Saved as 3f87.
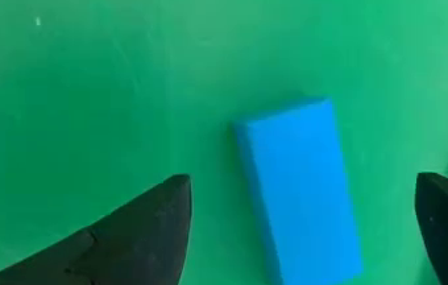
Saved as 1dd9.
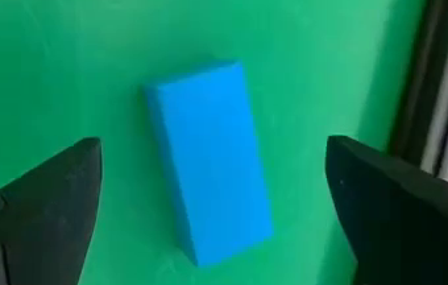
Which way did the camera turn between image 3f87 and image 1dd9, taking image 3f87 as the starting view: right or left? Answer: Right
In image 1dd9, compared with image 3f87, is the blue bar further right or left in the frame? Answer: Left
